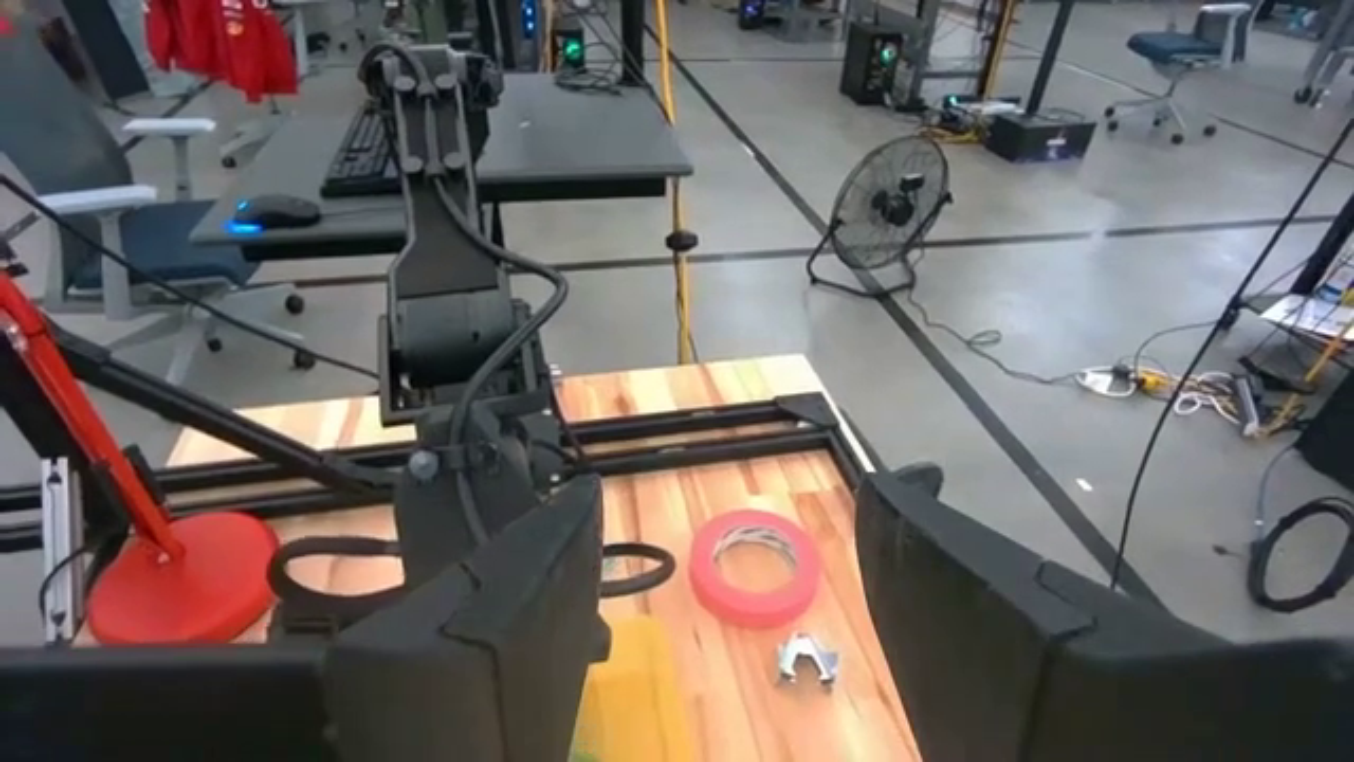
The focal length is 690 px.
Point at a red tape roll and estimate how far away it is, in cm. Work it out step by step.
Location: (754, 610)
Edge pixels: (688, 569), (819, 569)
Size in the image = 819 − 688 = 131 px
Actual size ≈ 12.0 cm
Distance from the camera = focal length × actual size / size in the image = 690 × 12.0 / 131 = 63.2 cm
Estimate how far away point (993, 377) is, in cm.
238.9
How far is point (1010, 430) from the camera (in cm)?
216.1
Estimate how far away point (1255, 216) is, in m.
3.53
